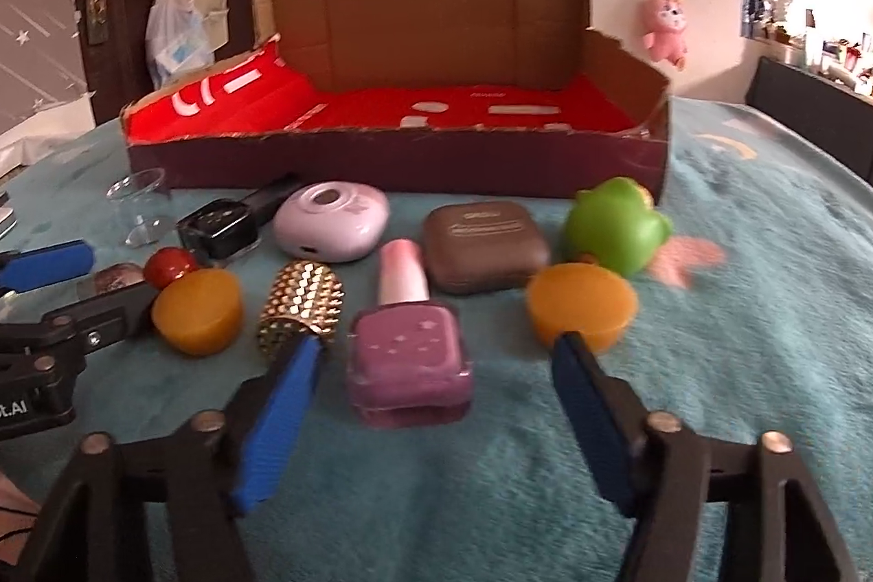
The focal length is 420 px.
1. If every pixel's x is replaced by image width minus x, does the black nail polish bottle at (227, 227) then sit to the left or right of the green frog toy at (615, 227)?
(A) left
(B) right
(B)
2. If the photo were rotated 180 degrees, would the green frog toy at (615, 227) be to the left or right of the pink nail polish bottle at (409, 351)?
(A) right
(B) left
(B)
3. If I flick the gold studded roller at (299, 310) sideways toward whichever left-or-right border of the image is farthest, does it go left or right?
(A) left
(B) right
(B)
